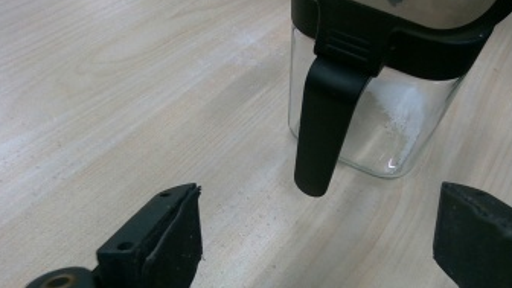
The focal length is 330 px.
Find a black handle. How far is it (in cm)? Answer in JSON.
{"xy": [336, 83], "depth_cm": 10.5}
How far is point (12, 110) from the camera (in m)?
0.190
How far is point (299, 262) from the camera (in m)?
0.148
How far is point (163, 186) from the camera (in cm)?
16.7
